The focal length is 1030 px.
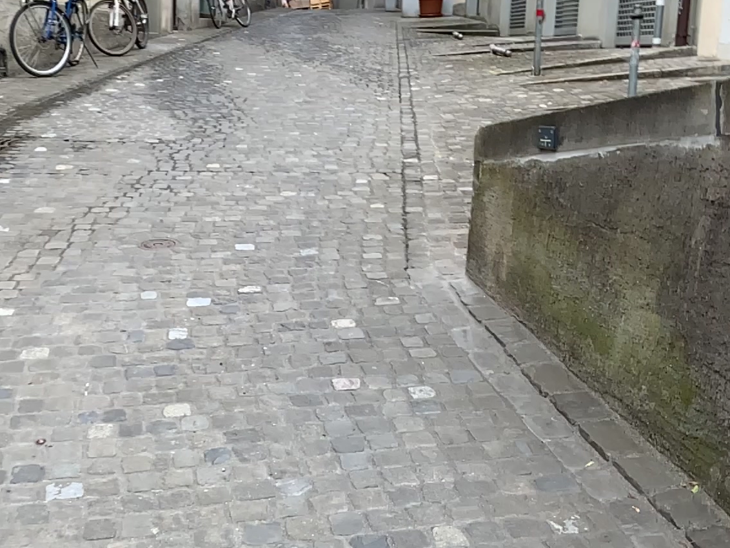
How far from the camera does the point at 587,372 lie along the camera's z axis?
3.37 metres

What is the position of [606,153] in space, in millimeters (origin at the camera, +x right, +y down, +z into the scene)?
(742, -372, 3276)

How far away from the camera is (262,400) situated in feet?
10.6

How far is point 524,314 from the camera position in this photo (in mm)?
3833

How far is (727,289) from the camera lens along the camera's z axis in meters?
2.73

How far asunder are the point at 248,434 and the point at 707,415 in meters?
1.26

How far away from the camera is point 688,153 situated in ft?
9.55

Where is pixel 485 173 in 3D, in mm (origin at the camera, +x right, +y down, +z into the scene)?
(465, -391, 4067)

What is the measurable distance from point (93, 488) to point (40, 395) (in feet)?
2.02

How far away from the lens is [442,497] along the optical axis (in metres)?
2.75

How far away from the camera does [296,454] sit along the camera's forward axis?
9.64 feet

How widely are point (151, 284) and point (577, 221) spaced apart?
5.78ft

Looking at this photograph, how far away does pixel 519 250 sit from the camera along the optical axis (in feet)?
12.6

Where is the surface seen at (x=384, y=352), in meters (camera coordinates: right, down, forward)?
(0.06, 0.27, 3.61)

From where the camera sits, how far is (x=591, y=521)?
2.68 meters
